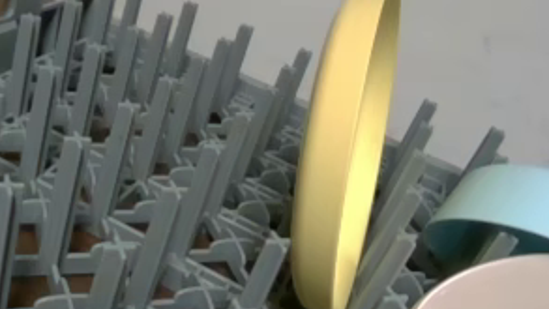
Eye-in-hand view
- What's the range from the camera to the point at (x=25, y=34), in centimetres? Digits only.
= 43.3
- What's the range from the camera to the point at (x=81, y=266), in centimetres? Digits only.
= 32.0
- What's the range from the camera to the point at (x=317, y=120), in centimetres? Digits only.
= 25.4
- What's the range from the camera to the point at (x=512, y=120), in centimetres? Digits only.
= 58.6
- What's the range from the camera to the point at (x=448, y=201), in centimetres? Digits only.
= 39.1
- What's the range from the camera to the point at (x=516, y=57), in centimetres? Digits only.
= 56.9
